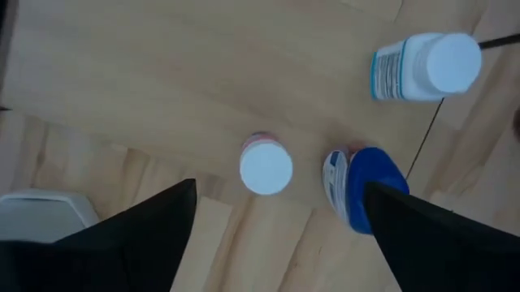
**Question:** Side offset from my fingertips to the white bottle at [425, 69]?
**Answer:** 101 millimeters to the right.

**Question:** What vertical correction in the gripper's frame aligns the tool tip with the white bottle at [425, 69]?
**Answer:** 45 millimeters up.

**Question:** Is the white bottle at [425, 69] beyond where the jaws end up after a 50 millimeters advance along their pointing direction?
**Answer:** Yes.

